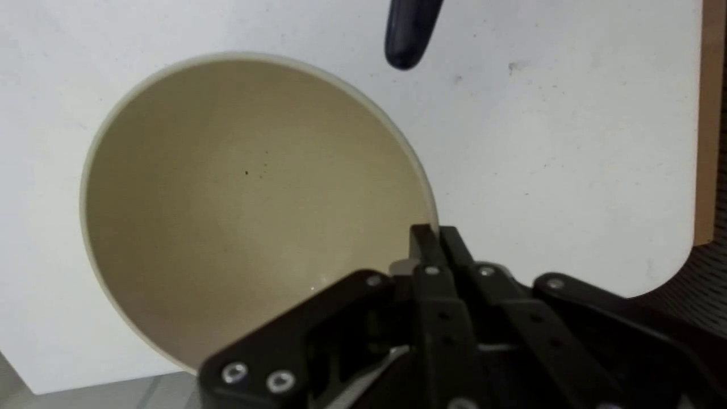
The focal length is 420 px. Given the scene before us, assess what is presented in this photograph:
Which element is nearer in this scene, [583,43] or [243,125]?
[243,125]

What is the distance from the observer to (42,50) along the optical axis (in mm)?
283

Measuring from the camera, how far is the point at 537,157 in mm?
284

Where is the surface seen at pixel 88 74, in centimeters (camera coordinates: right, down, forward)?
(-19.1, -9.1, 28.7)

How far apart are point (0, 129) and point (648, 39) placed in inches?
17.53

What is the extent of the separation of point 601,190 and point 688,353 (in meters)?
0.223

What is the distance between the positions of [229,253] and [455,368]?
16.4cm

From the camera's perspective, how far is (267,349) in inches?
3.59

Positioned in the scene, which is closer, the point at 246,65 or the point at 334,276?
the point at 246,65

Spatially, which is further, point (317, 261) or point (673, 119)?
point (673, 119)

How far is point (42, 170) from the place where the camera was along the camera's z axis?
31.9cm

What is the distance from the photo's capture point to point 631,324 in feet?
0.336

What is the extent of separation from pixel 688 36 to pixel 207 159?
0.284 metres

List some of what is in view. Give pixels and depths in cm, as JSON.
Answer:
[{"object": "brown bowl", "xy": [249, 199], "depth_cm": 21.2}]

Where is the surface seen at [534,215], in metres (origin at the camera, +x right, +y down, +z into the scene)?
(0.123, 0.007, 0.302)

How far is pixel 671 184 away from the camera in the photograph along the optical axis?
11.32 inches

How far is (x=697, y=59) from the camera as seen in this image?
255mm

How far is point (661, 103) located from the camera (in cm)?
26.5
